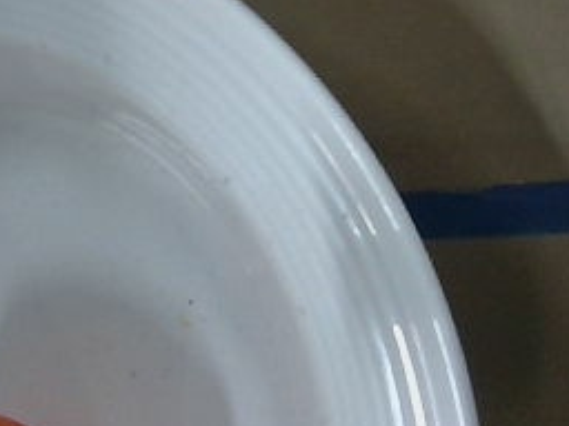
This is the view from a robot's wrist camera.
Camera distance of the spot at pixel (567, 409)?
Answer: 20.1 centimetres.
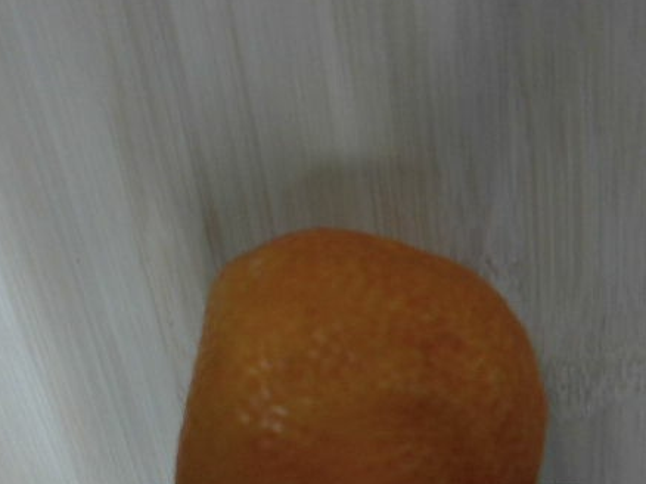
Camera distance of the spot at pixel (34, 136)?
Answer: 16.5 centimetres.
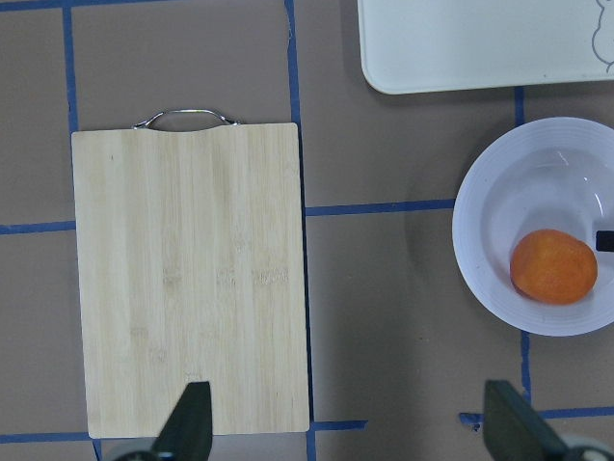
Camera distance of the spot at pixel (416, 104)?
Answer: 48.1 centimetres.
